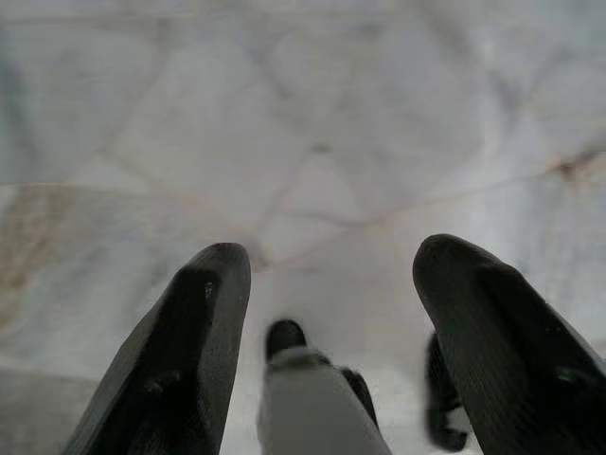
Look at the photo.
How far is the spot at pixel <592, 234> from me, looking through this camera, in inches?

Measured from the camera, the spot at pixel <592, 234> is 27.3 in away.

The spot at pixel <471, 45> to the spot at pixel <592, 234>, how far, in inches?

From the spot at pixel <471, 45> to the spot at pixel <592, 234> it is 17.6 in.

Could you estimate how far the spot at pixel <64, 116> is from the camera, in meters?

From where the picture was taken, the spot at pixel <64, 116> is about 0.777 m away.

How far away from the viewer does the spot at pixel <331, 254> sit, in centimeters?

The distance between the lens and the spot at pixel <331, 254> is 66.0 cm.

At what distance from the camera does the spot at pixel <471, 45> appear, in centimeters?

In this image, the depth of the spot at pixel <471, 45> is roughly 80.1 cm.

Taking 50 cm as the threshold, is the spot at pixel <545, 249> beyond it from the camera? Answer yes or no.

Yes.

